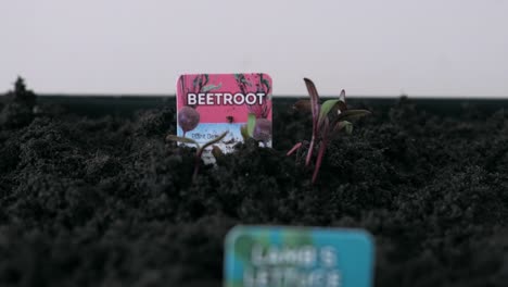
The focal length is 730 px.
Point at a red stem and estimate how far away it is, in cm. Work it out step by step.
Pixel: (319, 159)
Edge pixels: (313, 183), (325, 139)
Apparent size = √((325 − 313)² + (183 − 139)²) = 46 px
Real size ≈ 2.4 cm
Distance = focal length × real size ÷ apparent size = 730 × 2.4 ÷ 46 = 38.1 cm
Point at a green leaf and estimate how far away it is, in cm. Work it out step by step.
Pixel: (313, 102)
Edge pixels: (309, 79), (315, 133)
Apparent size = √((315 − 309)² + (133 − 79)²) = 54 px
Real size ≈ 2.8 cm
Distance = focal length × real size ÷ apparent size = 730 × 2.8 ÷ 54 = 37.9 cm
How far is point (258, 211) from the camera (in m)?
0.359
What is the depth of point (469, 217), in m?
0.370
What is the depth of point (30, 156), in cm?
42.6
